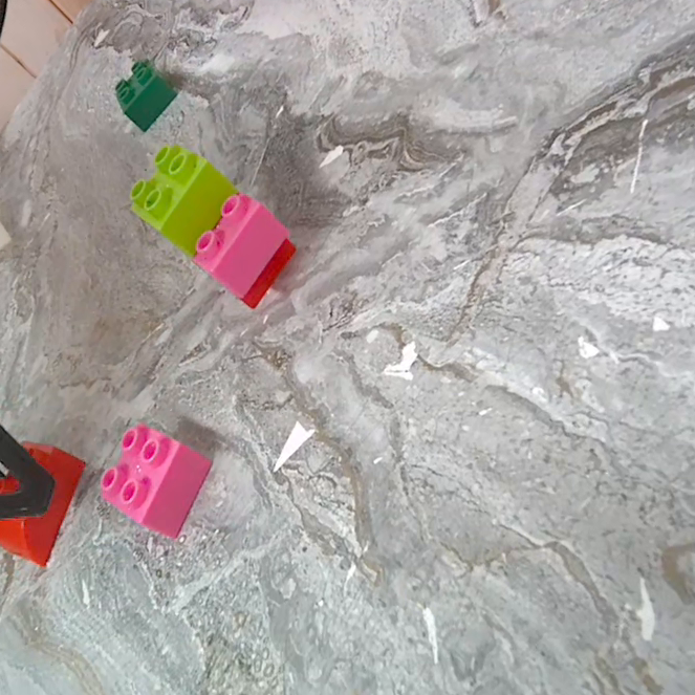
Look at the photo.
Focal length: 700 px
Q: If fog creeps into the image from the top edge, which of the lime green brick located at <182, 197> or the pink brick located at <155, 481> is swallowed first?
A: the lime green brick
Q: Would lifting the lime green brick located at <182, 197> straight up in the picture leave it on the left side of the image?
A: yes
